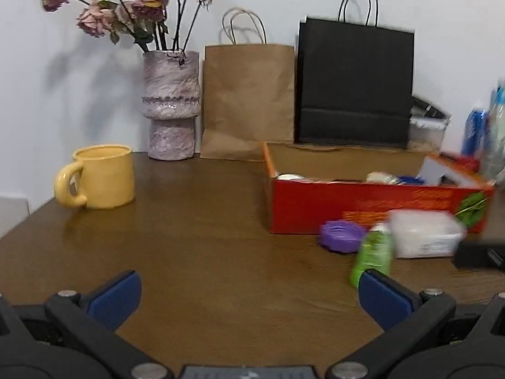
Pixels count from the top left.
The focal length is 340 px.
Question: What's the depth of the brown paper bag in this frame? Tell me briefly.
Answer: Close to 73.1 centimetres.

Question: What's the depth of the purple cap in this frame? Tell me briefly.
Answer: Close to 36.7 centimetres.

Question: Does the purple cap measure less than 3 centimetres from side to side? Reply YES or NO.
Answer: NO

